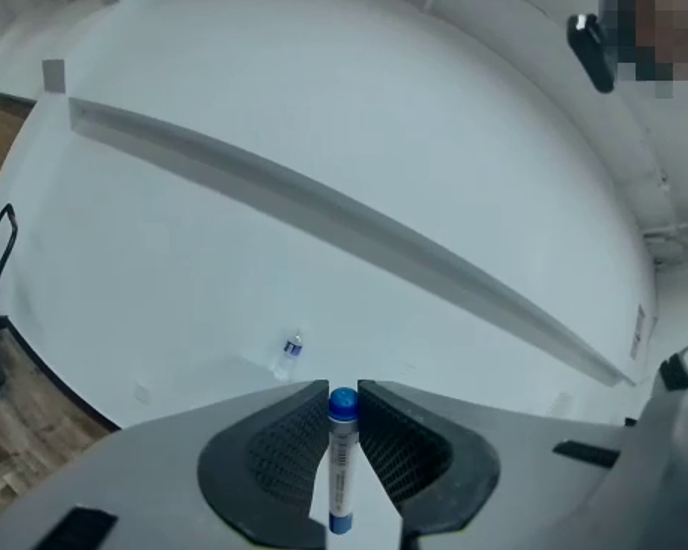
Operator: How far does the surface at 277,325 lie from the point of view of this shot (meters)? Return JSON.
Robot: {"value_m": 0.776}
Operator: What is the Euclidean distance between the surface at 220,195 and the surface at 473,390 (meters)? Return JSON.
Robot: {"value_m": 1.353}
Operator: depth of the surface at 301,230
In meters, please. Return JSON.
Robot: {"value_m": 0.781}
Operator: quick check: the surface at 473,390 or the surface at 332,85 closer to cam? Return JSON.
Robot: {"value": "surface at 332,85"}
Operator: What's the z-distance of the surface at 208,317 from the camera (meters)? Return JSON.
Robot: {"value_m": 0.730}
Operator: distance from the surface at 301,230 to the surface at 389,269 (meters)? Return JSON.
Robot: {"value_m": 0.355}
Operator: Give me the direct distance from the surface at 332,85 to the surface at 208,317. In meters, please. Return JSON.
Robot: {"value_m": 0.939}
